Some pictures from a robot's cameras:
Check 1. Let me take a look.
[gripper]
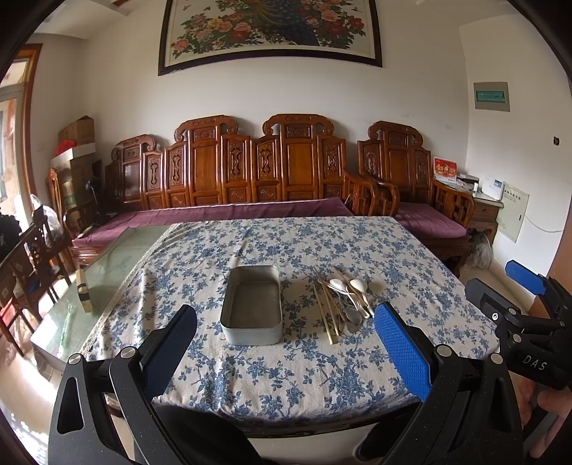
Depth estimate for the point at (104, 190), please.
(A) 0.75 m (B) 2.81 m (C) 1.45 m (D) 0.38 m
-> C
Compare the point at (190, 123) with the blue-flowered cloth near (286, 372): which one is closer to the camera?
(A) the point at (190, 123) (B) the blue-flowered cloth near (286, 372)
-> B
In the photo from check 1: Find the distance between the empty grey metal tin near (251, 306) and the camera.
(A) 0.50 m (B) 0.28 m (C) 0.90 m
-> A
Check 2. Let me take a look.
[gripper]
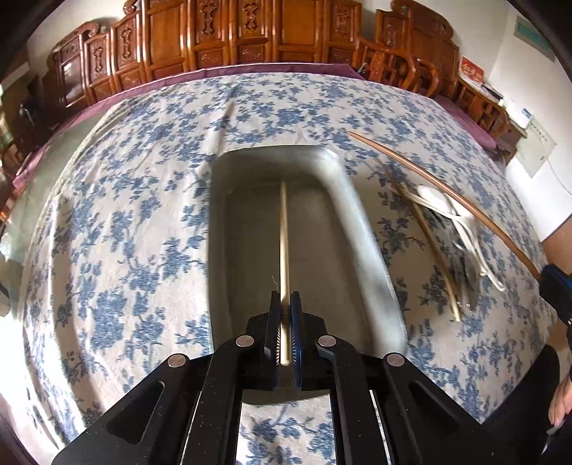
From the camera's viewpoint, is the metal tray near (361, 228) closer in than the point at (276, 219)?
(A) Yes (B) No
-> A
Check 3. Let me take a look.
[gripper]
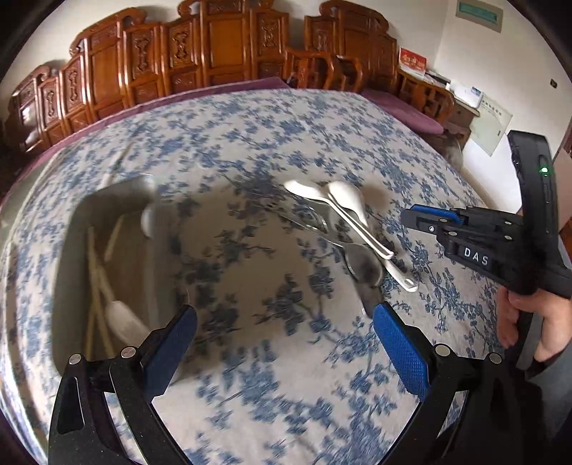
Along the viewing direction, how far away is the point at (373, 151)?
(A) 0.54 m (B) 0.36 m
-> B
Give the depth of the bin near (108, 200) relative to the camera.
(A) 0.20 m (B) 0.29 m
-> A
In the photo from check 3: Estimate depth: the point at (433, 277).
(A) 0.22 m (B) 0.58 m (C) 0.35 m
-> A
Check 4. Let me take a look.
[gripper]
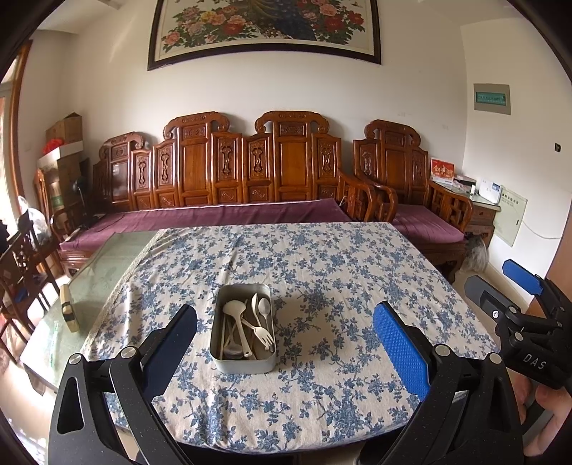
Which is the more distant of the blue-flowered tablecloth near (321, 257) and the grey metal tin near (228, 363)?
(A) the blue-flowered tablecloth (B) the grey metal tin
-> A
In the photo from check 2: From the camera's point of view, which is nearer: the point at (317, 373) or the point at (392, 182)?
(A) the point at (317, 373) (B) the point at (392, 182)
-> A
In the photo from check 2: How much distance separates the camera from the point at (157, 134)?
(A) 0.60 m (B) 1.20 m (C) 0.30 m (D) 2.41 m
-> C
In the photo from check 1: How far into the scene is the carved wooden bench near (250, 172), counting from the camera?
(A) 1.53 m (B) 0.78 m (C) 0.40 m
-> A
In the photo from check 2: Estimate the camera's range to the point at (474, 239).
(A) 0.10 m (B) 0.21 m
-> B
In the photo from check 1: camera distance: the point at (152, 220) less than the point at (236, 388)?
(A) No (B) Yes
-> A
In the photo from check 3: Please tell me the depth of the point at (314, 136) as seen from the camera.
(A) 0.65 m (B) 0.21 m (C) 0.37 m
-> C
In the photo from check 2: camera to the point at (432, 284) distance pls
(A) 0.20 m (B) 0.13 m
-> A
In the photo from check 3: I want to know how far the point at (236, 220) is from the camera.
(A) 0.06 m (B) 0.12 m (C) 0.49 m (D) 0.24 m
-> D
